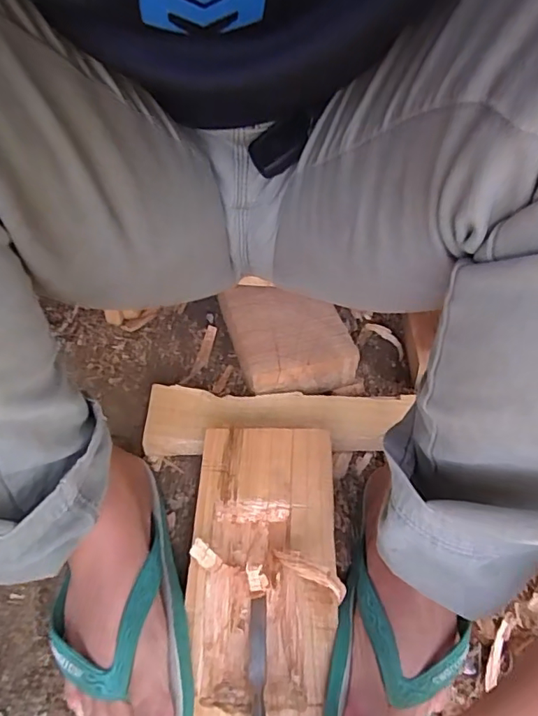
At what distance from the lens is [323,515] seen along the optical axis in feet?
1.451

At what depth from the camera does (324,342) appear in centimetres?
55.8

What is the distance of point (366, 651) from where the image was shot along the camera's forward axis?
14.39 inches

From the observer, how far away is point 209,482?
0.454 m

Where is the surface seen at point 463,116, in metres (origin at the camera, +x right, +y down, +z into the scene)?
(0.056, -0.069, 0.148)

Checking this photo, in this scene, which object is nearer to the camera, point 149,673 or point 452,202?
point 452,202

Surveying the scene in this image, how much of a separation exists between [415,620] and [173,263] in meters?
0.314

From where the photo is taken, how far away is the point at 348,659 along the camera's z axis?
0.367 m

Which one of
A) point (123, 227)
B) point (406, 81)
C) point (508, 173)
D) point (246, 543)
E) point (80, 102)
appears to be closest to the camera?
point (508, 173)

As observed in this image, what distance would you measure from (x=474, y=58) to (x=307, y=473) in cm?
37.1

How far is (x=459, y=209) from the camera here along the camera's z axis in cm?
16.1

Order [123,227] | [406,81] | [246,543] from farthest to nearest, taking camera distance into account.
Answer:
[246,543] > [123,227] > [406,81]

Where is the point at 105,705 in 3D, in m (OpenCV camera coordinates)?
(-0.113, 0.240, 0.356)

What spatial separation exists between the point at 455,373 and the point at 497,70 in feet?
0.391

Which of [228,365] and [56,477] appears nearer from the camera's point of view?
[56,477]

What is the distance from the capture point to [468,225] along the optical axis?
0.531ft

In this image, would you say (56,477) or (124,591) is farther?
(124,591)

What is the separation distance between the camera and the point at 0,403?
0.231 metres

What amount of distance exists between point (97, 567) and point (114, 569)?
14 mm

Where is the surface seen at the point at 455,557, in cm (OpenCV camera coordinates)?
(10.6, 11.3, 29.1)

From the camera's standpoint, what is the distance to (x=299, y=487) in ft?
1.492

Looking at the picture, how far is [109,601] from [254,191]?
316 millimetres

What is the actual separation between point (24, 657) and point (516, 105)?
1.603 ft
